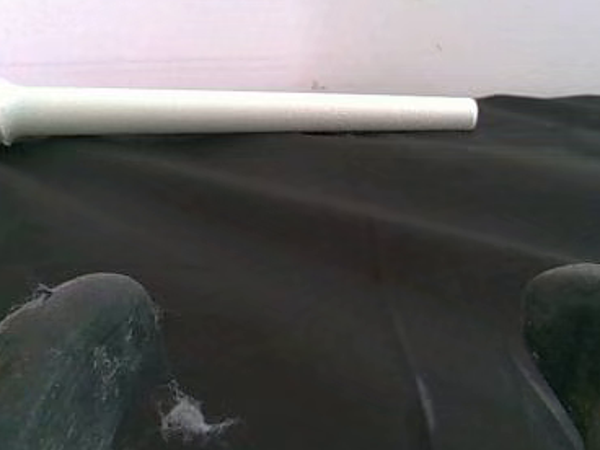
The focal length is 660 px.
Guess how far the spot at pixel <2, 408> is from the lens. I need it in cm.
6.2 cm
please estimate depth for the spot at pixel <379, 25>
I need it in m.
0.584 m
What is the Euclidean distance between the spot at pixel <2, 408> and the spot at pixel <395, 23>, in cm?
56.8 cm
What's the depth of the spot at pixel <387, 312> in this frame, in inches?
11.5 in
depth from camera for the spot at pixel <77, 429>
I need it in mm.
72 mm
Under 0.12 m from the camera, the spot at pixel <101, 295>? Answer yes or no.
Yes
